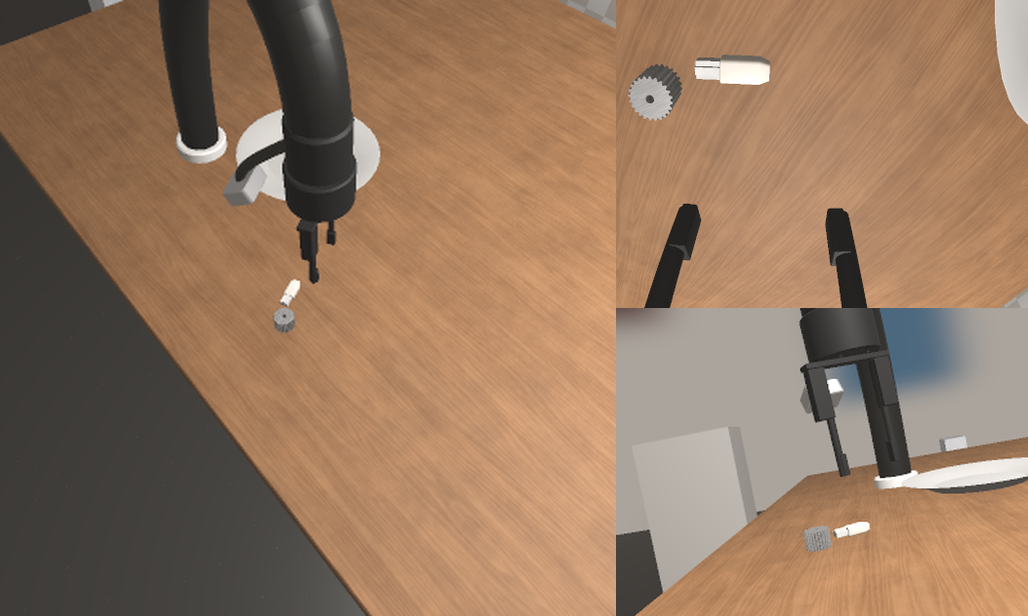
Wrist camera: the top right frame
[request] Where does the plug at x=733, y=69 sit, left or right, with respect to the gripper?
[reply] left
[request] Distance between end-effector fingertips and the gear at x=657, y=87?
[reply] approx. 9.3 centimeters
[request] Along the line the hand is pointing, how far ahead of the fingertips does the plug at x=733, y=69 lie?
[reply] approx. 6.6 centimeters
